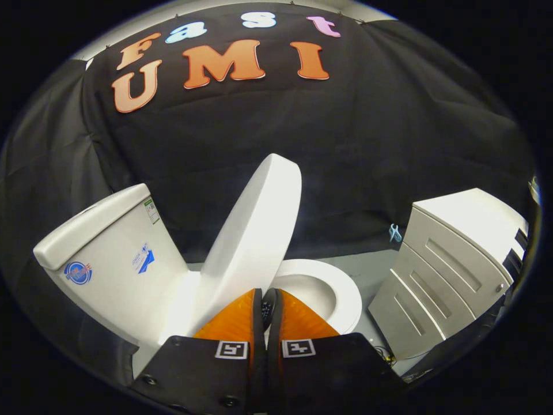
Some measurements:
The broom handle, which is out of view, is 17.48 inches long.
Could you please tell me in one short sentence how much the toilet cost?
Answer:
I'm afraid I can't tell the toilet's price from a photo.
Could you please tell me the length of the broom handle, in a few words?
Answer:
17.48 inches.
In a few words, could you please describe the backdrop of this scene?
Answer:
A black cloth with colourful letters.
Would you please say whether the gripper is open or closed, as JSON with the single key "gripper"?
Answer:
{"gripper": "closed"}
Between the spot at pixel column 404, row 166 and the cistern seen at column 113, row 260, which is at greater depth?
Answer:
the spot at pixel column 404, row 166
